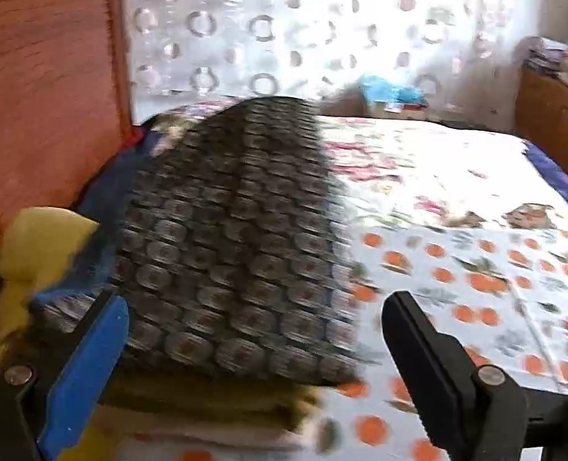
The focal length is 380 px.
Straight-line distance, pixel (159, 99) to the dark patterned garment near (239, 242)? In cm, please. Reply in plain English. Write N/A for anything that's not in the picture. It comes to 200.4 cm.
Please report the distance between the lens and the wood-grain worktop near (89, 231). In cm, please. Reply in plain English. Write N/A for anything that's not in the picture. N/A
